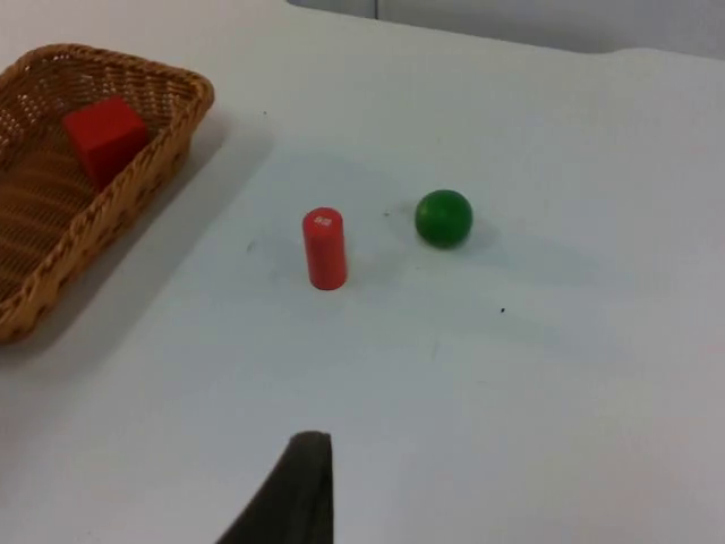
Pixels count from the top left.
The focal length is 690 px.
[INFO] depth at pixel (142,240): 56.2 cm
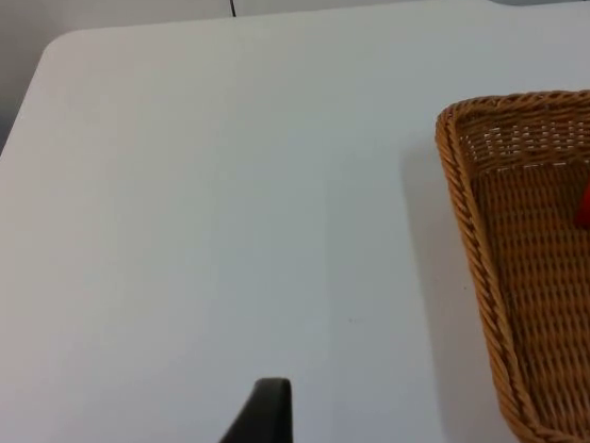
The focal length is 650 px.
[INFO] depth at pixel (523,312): 44.5 cm
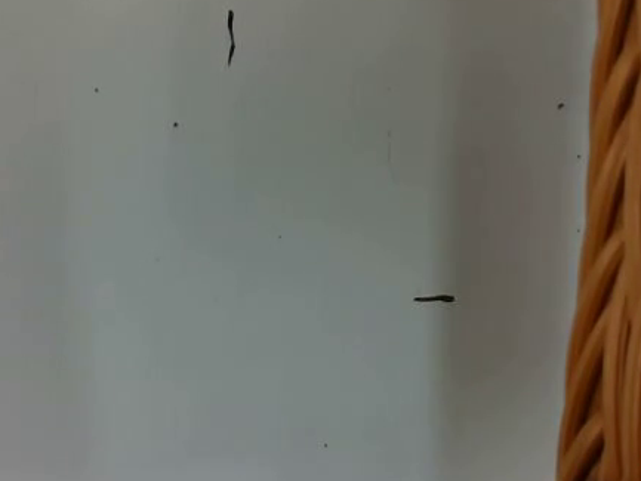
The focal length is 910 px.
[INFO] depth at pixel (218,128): 24.4 cm
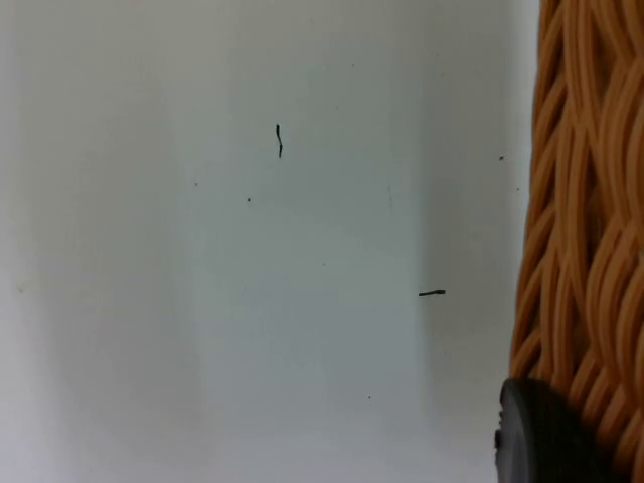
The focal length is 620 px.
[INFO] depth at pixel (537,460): 11.0 cm
